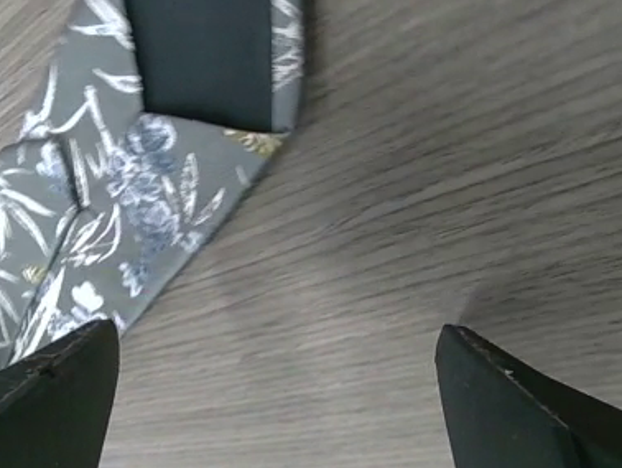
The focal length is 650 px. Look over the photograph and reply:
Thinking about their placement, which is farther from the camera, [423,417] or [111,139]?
[111,139]

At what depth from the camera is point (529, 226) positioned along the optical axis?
141mm

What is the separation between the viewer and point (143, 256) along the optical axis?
0.641 feet

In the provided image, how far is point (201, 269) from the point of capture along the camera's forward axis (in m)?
0.191

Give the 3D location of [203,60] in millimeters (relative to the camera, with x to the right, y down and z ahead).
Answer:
(-28, -44, 165)

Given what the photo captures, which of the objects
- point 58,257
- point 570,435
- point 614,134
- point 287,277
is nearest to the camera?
point 570,435

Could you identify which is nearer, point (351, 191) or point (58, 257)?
point (351, 191)

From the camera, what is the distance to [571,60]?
0.424 feet

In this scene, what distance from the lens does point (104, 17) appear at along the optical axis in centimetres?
17.8

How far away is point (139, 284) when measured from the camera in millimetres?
200

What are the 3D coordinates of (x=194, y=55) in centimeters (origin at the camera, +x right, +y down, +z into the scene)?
(-3.0, -4.6, 16.6)

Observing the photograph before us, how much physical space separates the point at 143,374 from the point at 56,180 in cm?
7.1

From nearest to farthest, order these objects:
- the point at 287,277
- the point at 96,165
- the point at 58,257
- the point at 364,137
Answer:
the point at 364,137
the point at 287,277
the point at 96,165
the point at 58,257

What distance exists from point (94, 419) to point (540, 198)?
104 mm

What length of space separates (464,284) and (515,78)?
0.047m

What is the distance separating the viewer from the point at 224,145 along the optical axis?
0.163 meters

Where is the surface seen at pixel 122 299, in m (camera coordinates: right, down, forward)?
(-0.061, 0.021, 0.206)

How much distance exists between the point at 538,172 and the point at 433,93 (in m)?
0.028

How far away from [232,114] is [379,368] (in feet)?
0.247

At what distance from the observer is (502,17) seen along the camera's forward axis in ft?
0.439

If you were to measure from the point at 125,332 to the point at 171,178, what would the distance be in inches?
2.44

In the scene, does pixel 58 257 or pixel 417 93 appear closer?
pixel 417 93

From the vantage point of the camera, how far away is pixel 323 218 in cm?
16.6
